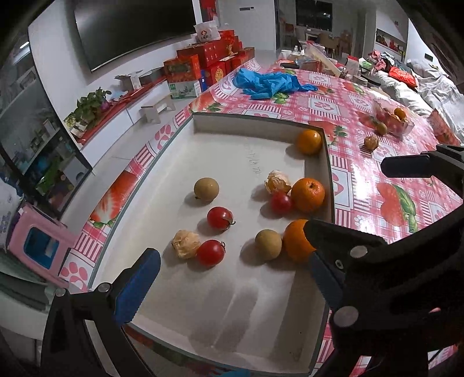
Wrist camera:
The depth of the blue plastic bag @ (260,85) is 37.3 cm.
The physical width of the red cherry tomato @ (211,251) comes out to 2.4 cm.
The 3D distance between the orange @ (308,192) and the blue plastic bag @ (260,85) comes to 34.0 cm.
